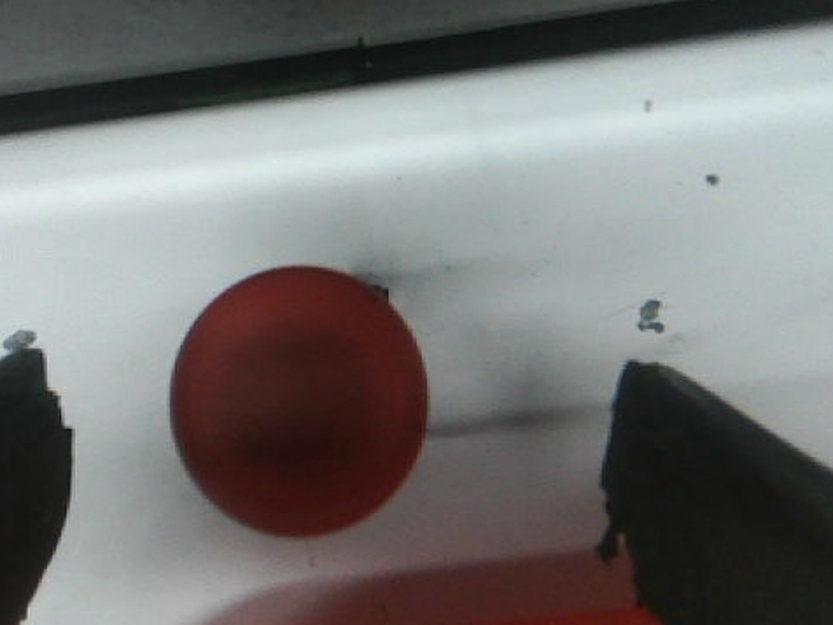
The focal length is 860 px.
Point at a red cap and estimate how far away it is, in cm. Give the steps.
Location: (301, 398)
Endpoints: (299, 266), (299, 536)
Apparent size = 536 - 266 = 270 px
True size ≈ 3.9 cm
Depth = focal length * true size / apparent size = 860 * 3.9 / 270 = 12.4 cm
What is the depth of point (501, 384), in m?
0.197
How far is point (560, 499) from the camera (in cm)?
18.9
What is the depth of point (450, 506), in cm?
18.9
